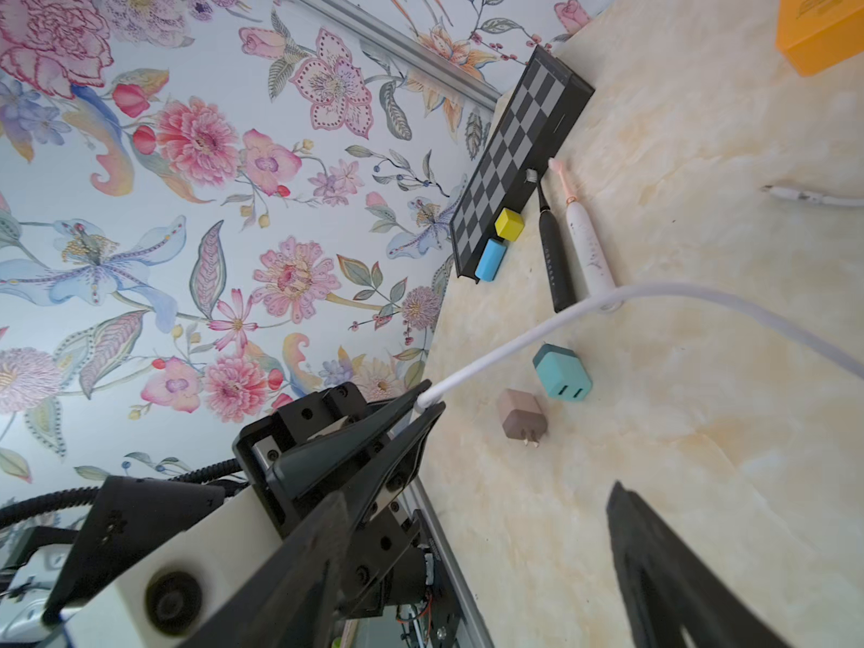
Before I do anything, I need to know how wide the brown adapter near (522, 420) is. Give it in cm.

Around 5.2 centimetres.

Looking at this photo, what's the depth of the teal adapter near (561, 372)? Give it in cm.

Around 32.5 centimetres.

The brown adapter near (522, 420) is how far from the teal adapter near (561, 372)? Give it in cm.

Around 7.3 centimetres.

